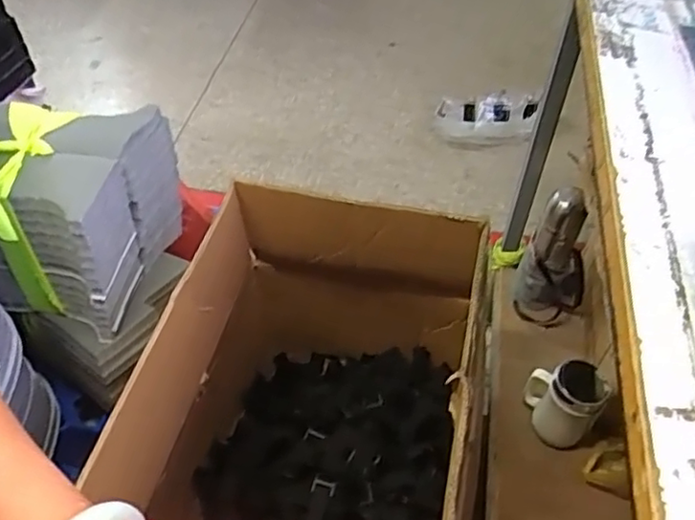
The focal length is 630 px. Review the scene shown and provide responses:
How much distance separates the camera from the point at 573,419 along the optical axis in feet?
2.931

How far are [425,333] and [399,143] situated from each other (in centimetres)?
75.3

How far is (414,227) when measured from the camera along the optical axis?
814mm

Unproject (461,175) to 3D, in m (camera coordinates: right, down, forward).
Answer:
(0.279, -0.207, 1.535)

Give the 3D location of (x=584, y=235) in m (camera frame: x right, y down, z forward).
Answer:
(0.410, -0.042, 1.087)

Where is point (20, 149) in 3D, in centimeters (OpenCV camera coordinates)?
(-41.0, -13.9, 78.8)

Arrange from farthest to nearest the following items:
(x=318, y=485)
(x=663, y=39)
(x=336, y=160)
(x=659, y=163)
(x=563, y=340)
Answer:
(x=336, y=160) > (x=563, y=340) > (x=318, y=485) > (x=663, y=39) > (x=659, y=163)

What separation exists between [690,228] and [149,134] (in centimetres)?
67.9

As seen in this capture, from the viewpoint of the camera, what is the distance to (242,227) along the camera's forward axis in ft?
2.970

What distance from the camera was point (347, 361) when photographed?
1.117m

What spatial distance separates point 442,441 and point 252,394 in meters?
0.324

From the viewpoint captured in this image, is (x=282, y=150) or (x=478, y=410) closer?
(x=478, y=410)

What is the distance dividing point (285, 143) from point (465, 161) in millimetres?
481

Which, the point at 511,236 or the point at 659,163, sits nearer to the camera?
the point at 659,163

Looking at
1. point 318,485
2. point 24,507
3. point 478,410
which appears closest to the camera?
point 24,507

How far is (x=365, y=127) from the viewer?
1631mm

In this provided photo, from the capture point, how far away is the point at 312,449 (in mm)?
922

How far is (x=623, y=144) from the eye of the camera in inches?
20.03

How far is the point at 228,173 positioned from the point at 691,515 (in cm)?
142.5

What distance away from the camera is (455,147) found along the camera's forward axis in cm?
167.0

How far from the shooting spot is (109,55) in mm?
1872

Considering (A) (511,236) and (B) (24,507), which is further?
(A) (511,236)

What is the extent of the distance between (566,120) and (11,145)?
1.334m
